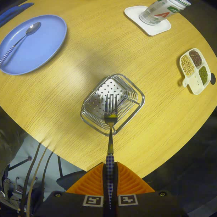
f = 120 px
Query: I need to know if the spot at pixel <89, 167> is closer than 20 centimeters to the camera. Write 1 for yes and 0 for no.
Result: 0
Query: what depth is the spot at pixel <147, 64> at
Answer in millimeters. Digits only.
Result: 278
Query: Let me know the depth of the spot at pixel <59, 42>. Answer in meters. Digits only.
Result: 0.21
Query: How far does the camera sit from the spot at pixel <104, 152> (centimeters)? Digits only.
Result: 32
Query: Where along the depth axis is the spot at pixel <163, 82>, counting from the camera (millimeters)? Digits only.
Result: 296
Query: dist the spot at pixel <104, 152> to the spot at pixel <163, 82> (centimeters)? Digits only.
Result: 29
